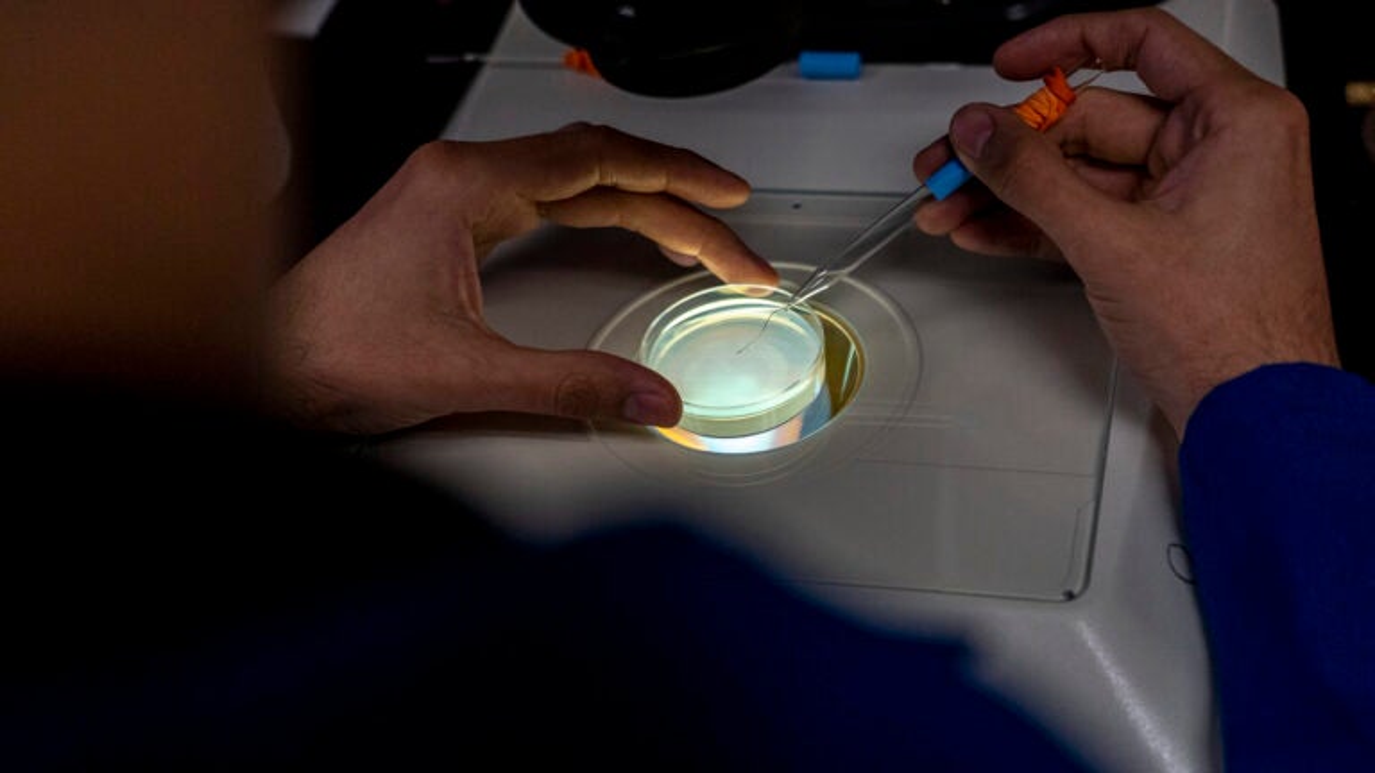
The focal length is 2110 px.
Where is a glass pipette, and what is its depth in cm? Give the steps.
Pixel: (930, 188)
Edges: (736, 353), (1098, 63)
Size in the image = √((1098 - 736)² + (353 - 63)²) = 464 px
Real size ≈ 14.4 cm
Depth = focal length · real size / size in the image = 2110 · 14.4 / 464 = 65.5 cm
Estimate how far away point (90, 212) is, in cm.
44.2
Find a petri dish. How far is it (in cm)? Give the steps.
Pixel: (738, 358)
Edges: (640, 348), (824, 367)
Size in the image = √((824 - 640)² + (367 - 348)²) = 185 px
Real size ≈ 5.7 cm
Depth = focal length · real size / size in the image = 2110 · 5.7 / 185 = 65.0 cm
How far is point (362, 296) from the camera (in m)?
0.65
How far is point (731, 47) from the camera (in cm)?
71.7
